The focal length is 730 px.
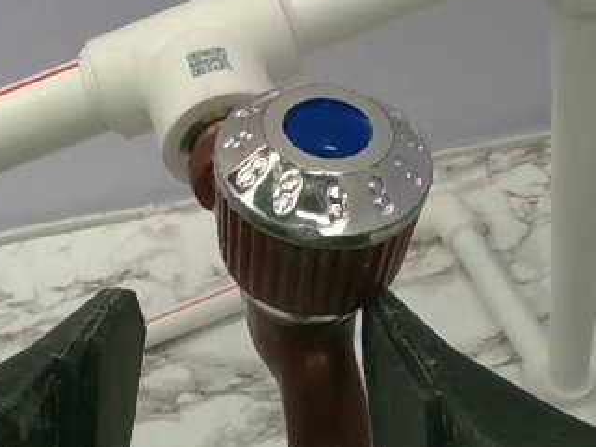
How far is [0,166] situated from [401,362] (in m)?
0.166

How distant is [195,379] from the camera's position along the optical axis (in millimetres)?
599

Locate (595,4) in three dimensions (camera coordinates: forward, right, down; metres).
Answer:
(0.246, 0.100, -0.074)

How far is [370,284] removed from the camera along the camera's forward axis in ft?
0.418

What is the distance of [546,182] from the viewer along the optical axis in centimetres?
65.1

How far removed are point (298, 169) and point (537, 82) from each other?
59.4 centimetres

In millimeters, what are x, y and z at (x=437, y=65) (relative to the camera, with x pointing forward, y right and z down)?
(641, 122, -139)

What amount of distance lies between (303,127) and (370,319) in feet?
0.116

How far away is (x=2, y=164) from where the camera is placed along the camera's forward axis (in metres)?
0.223

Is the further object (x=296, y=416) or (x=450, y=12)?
(x=450, y=12)

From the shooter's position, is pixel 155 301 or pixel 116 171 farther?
pixel 116 171

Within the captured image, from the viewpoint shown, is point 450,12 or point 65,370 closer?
point 65,370

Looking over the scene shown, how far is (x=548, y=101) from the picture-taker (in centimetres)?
67.4

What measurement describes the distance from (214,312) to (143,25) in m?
0.434

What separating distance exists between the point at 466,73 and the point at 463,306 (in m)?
0.210

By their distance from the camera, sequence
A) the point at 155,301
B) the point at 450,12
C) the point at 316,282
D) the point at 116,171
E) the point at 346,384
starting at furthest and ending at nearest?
the point at 116,171, the point at 155,301, the point at 450,12, the point at 346,384, the point at 316,282

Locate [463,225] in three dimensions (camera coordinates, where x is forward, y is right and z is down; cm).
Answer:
(61.2, 13.7, 0.1)

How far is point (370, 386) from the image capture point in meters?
0.127

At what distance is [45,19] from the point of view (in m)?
0.583

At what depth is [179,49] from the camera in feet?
0.682

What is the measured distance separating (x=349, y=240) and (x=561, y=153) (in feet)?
0.743

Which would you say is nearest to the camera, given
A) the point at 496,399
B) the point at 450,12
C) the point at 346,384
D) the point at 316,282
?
the point at 496,399

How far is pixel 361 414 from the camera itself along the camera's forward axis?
14.9 centimetres
